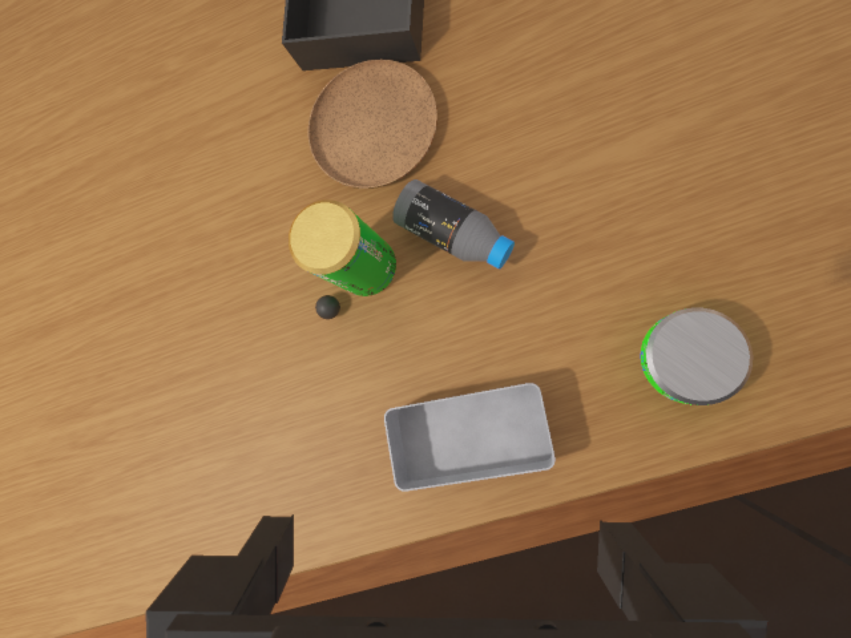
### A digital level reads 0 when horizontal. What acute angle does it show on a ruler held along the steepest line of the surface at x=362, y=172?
0 deg

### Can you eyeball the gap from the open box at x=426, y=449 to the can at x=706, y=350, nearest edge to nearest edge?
0.10 m

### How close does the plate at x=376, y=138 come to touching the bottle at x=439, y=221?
0.02 m

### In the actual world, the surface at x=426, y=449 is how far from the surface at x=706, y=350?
0.27 m

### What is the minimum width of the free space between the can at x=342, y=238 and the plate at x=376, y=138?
0.05 m

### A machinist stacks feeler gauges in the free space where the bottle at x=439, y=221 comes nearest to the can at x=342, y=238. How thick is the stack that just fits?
0.02 m

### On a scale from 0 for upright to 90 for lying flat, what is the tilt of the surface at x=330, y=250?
90 deg

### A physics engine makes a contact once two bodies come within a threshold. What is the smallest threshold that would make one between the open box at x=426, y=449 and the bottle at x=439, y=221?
0.11 m

